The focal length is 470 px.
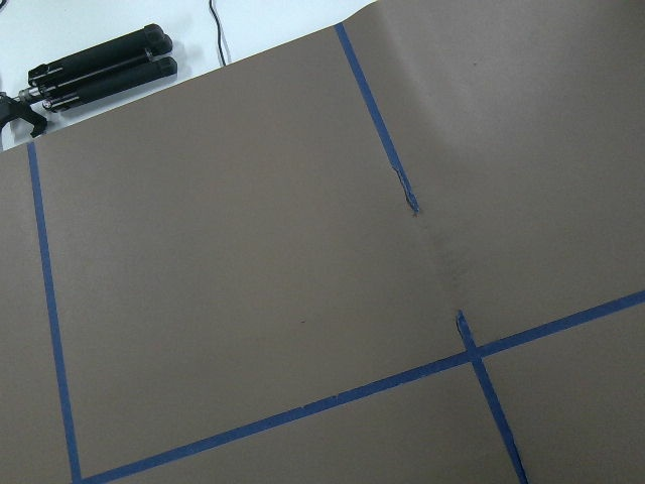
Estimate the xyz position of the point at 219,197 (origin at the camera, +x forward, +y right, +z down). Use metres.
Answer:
(0.519, -0.115, -0.053)

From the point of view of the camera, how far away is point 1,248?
0.544 m

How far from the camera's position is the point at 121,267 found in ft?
1.689

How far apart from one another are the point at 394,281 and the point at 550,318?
14.7cm

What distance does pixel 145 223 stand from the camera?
1.720ft

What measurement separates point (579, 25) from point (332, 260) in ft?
1.219

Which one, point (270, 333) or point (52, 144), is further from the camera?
point (52, 144)

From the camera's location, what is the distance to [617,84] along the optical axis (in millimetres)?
483

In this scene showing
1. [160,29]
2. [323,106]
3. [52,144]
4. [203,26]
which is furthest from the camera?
[203,26]

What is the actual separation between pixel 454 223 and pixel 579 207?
12.1 cm

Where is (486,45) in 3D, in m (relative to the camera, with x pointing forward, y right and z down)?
(0.518, 0.180, -0.220)

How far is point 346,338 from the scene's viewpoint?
458mm

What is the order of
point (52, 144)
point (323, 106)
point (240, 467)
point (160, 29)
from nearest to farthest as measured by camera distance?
point (240, 467) < point (323, 106) < point (52, 144) < point (160, 29)

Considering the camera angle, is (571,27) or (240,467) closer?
(240,467)

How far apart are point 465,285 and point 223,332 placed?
0.806 ft

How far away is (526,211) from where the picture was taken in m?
0.464

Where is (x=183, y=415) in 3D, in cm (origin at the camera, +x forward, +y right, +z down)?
(46.2, -13.7, 16.9)

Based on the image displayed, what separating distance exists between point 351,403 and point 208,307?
175 mm

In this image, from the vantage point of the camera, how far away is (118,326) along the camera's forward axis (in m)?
0.497

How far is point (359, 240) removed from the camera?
18.96 inches

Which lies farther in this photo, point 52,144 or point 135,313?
point 52,144

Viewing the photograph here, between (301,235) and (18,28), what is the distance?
65.1 cm

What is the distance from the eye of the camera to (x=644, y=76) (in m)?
0.480
